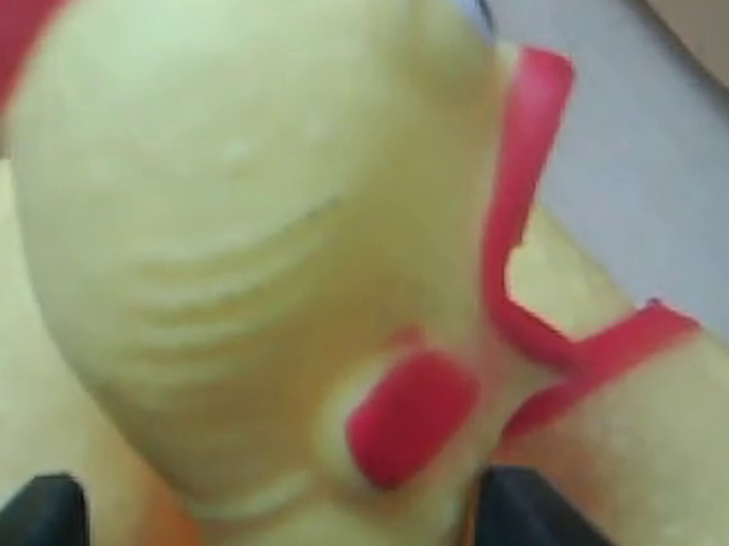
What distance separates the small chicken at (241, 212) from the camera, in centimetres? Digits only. 9.5
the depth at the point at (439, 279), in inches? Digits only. 4.2
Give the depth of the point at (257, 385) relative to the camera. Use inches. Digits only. 4.0
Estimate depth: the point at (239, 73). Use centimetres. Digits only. 9.4
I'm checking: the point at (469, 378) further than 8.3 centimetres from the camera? Yes
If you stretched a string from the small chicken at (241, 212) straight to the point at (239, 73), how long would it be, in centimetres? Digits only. 1.2
